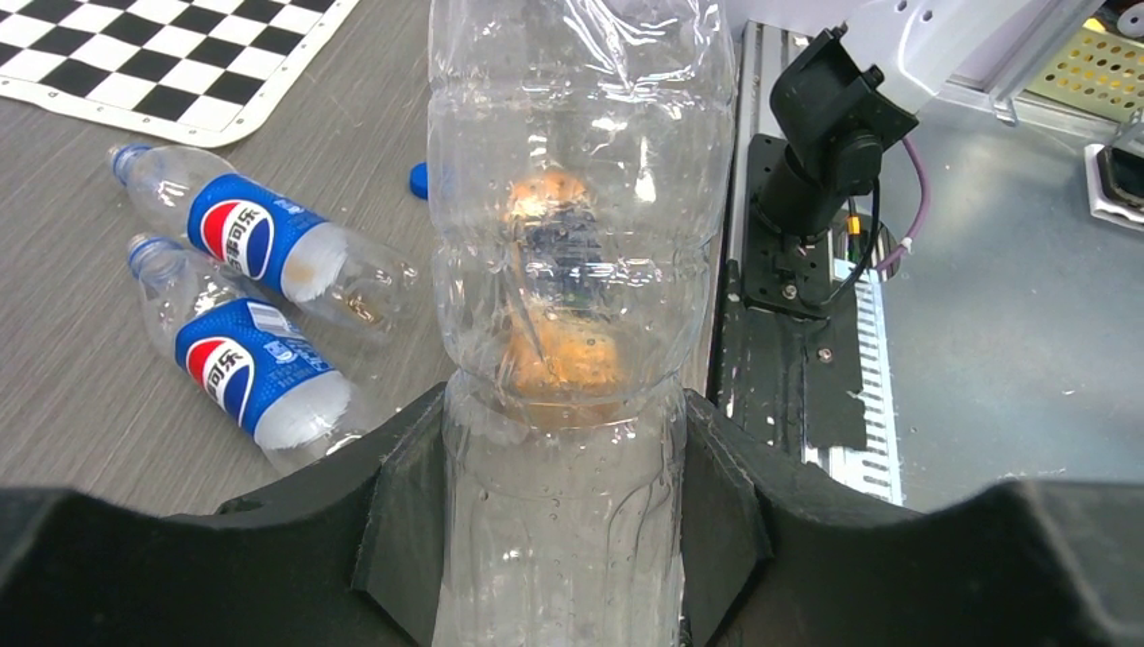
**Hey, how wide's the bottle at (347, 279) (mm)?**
52 millimetres

